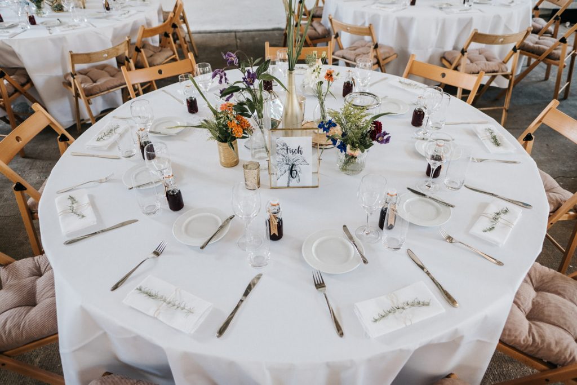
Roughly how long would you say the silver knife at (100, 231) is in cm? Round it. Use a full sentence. The longest measurement of the silver knife at (100, 231) is around 20 cm.
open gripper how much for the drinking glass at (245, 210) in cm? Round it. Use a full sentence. The drinking glass at (245, 210) measures 7 cm across.
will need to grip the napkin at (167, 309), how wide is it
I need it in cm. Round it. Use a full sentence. The napkin at (167, 309) has a width of 8 cm.
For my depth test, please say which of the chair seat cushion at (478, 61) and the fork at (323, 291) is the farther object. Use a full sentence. Looking at the chair seat cushion at (478, 61) and the fork at (323, 291), the one further back is the chair seat cushion.
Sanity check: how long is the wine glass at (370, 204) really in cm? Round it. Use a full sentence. The longest visible dimension of the wine glass at (370, 204) is 17 cm.
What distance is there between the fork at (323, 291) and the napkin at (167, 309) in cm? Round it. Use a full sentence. In the real scene, the fork at (323, 291) and the napkin at (167, 309) are separated by 35 cm, point to point.
